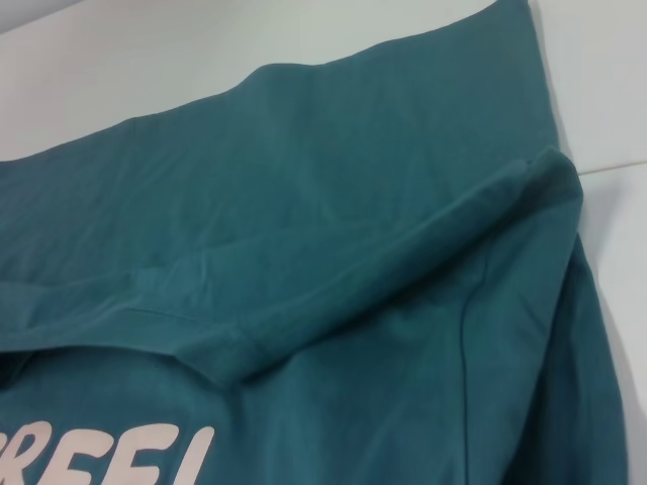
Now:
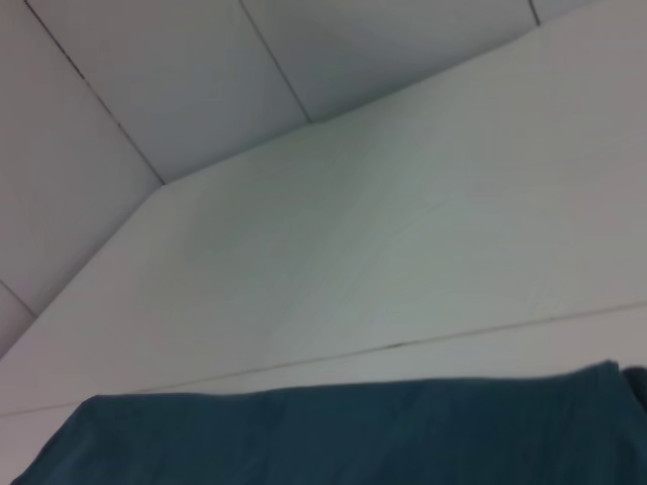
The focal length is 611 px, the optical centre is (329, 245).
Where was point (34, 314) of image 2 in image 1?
out of view
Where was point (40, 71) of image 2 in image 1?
out of view
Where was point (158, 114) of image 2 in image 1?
out of view
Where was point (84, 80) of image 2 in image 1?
out of view
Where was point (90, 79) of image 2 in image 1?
out of view
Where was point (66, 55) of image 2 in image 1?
out of view
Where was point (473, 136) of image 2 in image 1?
out of view
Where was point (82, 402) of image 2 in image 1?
out of view
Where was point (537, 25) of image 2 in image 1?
out of view
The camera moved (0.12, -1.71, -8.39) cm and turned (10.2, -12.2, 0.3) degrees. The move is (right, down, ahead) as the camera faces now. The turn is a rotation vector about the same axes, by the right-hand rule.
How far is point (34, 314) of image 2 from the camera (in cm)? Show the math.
Same point in image 1: out of view, so can't triangulate
Depth ≈ 101.7 cm
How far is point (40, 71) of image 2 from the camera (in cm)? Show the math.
Same point in image 1: out of view, so can't triangulate
Depth ≈ 109.5 cm
